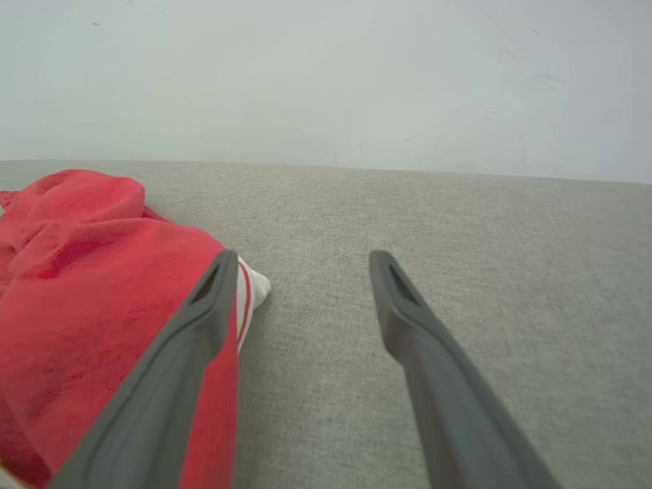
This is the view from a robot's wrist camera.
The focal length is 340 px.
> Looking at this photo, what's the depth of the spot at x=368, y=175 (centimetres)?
Close to 35.9 centimetres.
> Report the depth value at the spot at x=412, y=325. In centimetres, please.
Depth: 8.1 centimetres.
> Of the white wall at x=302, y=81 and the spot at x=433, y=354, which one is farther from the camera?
The white wall at x=302, y=81, I'd say.
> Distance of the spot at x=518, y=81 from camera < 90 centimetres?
yes
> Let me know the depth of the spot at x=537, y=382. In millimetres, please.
Somewhere near 160 millimetres.
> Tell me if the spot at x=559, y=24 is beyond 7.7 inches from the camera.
yes
